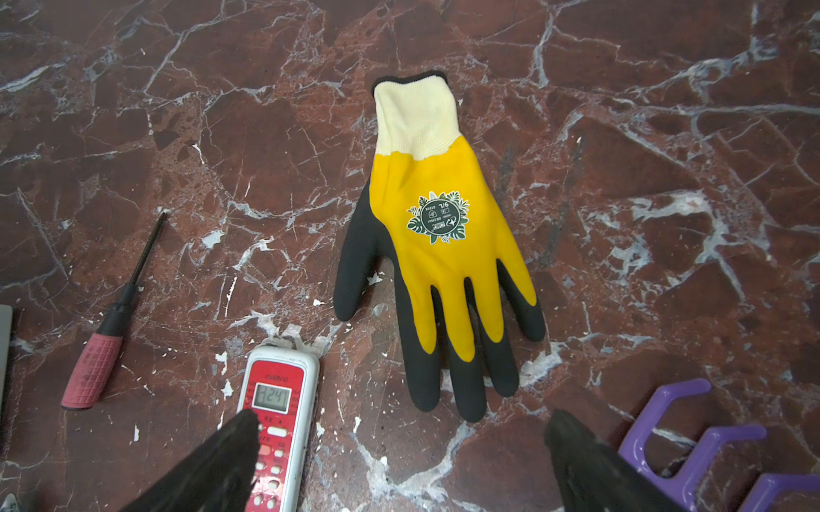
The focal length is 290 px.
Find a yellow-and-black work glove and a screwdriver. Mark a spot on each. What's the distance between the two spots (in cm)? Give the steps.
Yellow-and-black work glove: pixel (428, 219), depth ≈ 20.8 cm
Screwdriver: pixel (98, 358), depth ≈ 23.5 cm
Gap across the image ≈ 28.5 cm
Depth gap = 23.5 - 20.8 = 2.7 cm
Total distance = sqrt(gap across the image^2 + depth gap^2) = sqrt(28.5^2 + 2.7^2) = 28.6 cm
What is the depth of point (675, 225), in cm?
20.8
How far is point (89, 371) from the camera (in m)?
0.231
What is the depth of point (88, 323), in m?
0.265
